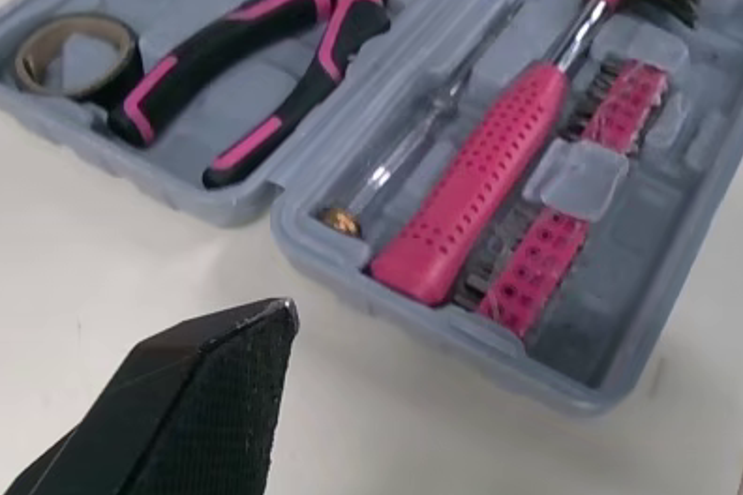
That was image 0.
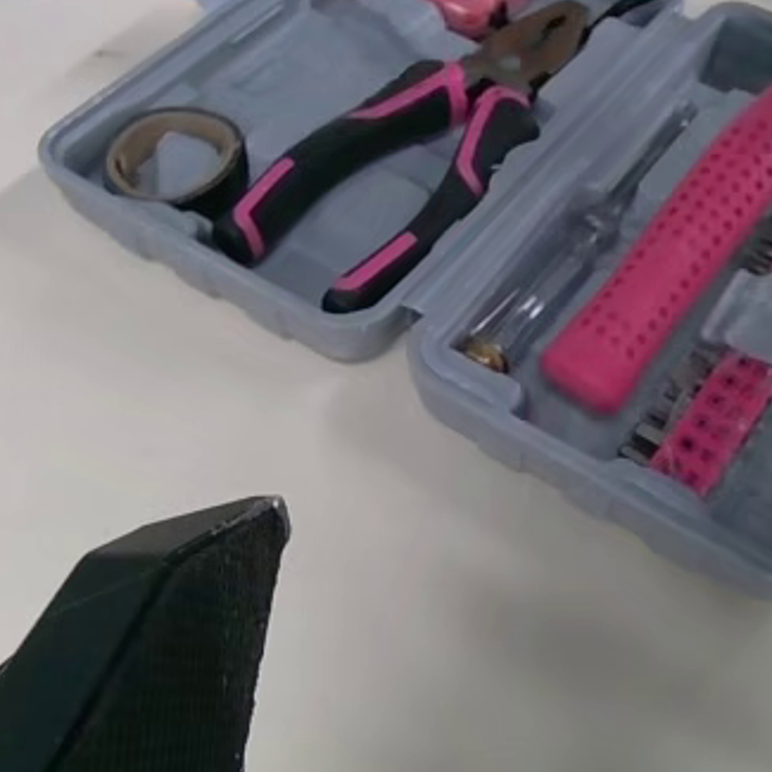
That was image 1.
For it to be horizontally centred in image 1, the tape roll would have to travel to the right.
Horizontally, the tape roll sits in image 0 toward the left.
